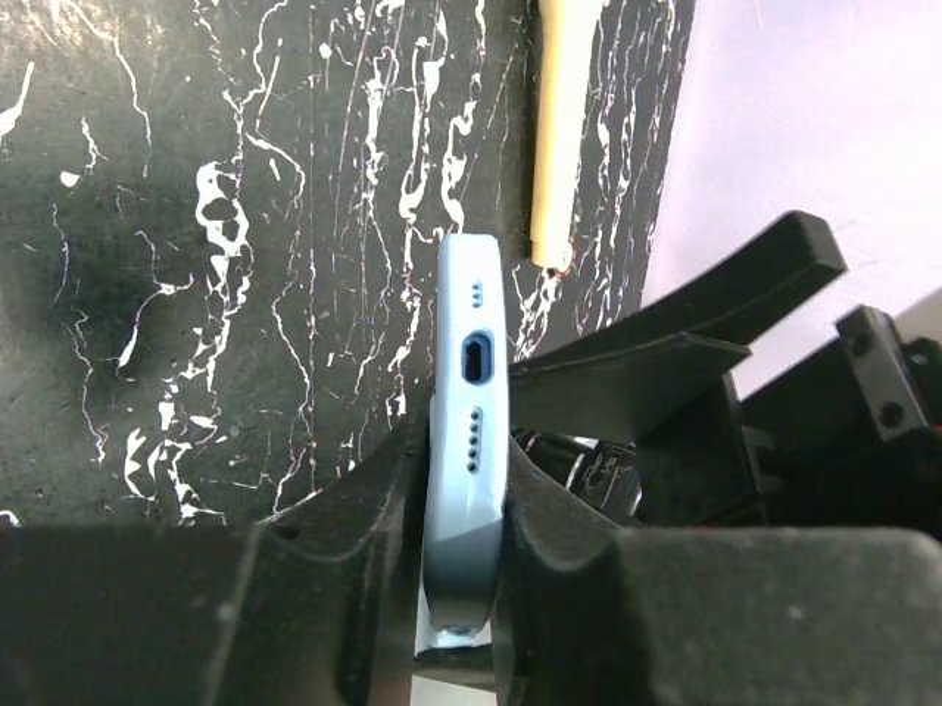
How far is the phone at (468, 415) away from the cream stick at (551, 243)?
A: 39.3 centimeters
B: 64.9 centimeters
Answer: A: 39.3 centimeters
